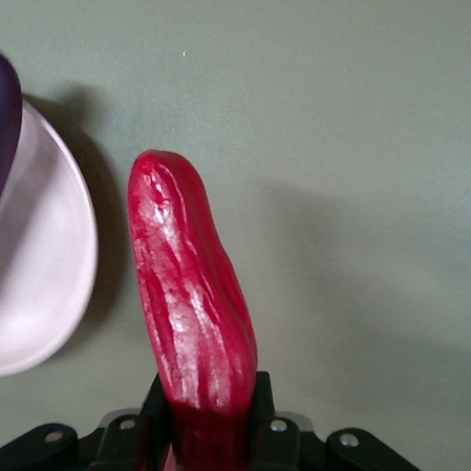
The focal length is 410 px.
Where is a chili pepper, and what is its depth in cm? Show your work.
Pixel: (192, 304)
Endpoints: (148, 332), (250, 320)
Size in the image = sqrt((250 - 148)**2 + (332 - 320)**2) = 103 px
Physical size ~ 3.2 cm
Distance = focal length * physical size / size in the image = 410 * 3.2 / 103 = 12.7 cm
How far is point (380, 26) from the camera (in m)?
0.221
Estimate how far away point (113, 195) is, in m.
0.263
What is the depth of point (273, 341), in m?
0.259
